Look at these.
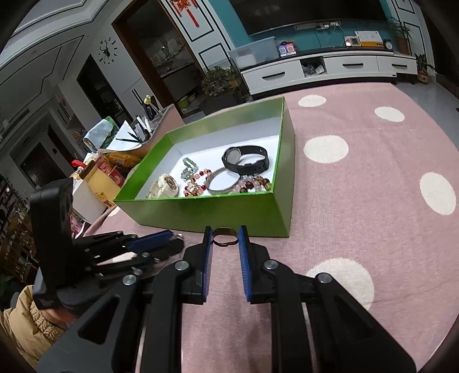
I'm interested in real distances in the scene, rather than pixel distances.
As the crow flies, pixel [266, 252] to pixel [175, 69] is 374.0 centimetres.
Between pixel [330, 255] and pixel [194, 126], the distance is 32.9 centimetres.
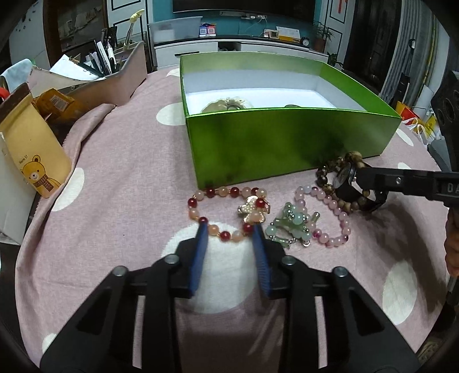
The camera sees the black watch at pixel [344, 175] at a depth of 13.9 centimetres.
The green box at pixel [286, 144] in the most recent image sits 13.1 centimetres from the camera.
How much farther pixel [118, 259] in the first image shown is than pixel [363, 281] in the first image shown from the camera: 13.5 centimetres.
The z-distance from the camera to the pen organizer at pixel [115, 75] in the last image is 21.2 centimetres.
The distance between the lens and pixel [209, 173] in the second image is 13.7 centimetres.
